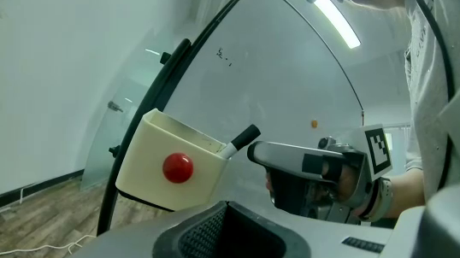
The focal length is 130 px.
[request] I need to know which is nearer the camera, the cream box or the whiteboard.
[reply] cream box
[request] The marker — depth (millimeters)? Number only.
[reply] 170
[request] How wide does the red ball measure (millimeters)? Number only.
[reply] 29
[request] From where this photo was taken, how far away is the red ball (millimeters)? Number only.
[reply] 119
